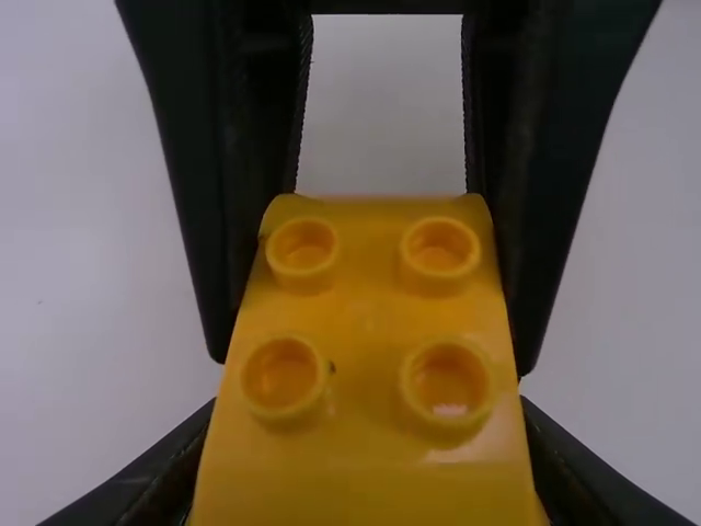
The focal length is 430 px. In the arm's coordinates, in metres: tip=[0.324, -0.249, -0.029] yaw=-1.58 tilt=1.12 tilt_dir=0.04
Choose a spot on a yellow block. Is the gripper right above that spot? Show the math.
Yellow block: pixel (368, 408)
Going straight down, the gripper lands at: (366, 435)
Gap right in the picture: about 0.005 m
Gap up in the picture: about -0.012 m (measured parallel to the ground, though from here the point appears above the landing spot)
Picture right, in the arm's axes = (cos(yaw), sin(yaw)) = (cos(-1.58), sin(-1.58)) = (-0.009, -1.000)
Picture up, in the arm's axes = (-sin(yaw), cos(yaw)) = (1.000, -0.009)
Move = gap right * picture right + gap up * picture up = 0.005 * (-0.009, -1.000) + (-0.012) * (1.000, -0.009) = (-0.012, -0.005) m
Target = tip + move = (0.324, -0.249) + (-0.012, -0.005) = (0.312, -0.254) m
Length of the move = sqrt((-0.012)^2 + (-0.005)^2) = 0.013 m
Lined up (within 0.02 m)? 0.013 < 0.02, so yes
